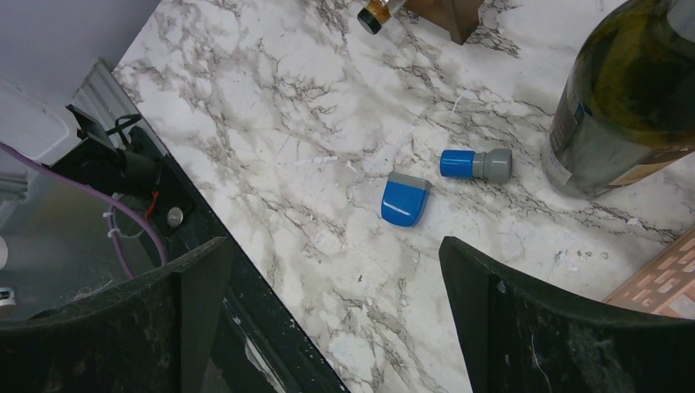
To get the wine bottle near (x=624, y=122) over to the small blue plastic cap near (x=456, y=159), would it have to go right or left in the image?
left
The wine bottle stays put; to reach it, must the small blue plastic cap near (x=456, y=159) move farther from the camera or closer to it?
closer
